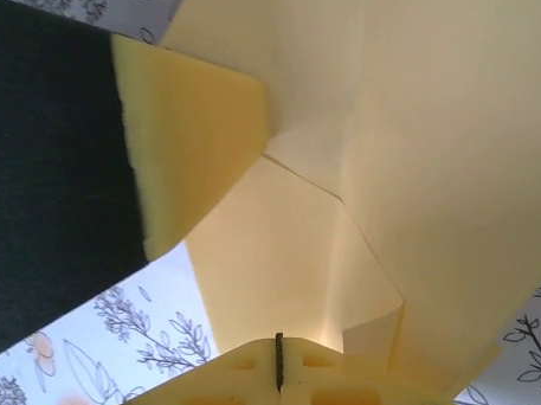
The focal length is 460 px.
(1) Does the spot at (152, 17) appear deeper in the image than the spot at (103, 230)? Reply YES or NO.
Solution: YES
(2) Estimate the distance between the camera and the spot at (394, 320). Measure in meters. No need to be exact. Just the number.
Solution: 0.10
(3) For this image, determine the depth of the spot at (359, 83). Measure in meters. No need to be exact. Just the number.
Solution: 0.10
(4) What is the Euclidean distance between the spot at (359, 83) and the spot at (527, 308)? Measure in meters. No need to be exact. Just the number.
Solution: 0.06
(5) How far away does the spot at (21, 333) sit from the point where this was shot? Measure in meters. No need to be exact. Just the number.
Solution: 0.07
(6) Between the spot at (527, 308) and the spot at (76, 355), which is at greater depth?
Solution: spot at (76, 355)
